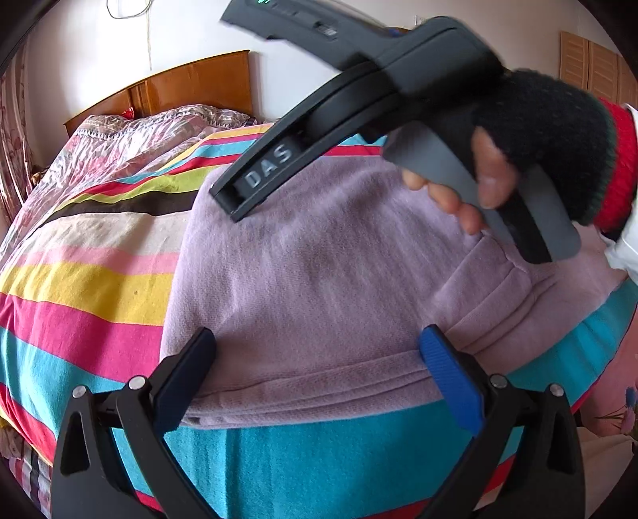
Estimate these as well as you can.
[request] Along the viewing direction, how far away is pixel (289, 464)? [centimeters] Just the number.
[reply] 9
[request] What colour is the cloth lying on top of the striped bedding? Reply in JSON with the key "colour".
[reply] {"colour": "light purple"}
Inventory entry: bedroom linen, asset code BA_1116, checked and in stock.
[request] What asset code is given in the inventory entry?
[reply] The asset code is BA_1116.
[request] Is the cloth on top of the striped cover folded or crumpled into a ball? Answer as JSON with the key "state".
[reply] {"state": "folded"}
[request] the depth at the wooden headboard at (180, 88)? [centimeters] Just the number.
[reply] 106
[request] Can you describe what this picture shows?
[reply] A hand in a dark, red-edged sleeve holds a black and grey gripper marked DAS over a bed with a multicoloured striped cover and a folded cloth, while another gripper's jaws show at the bottom.
[request] Work out how far pixel (358, 347) is from the camera's viewpoint. [centimeters] Just the number.
[reply] 11
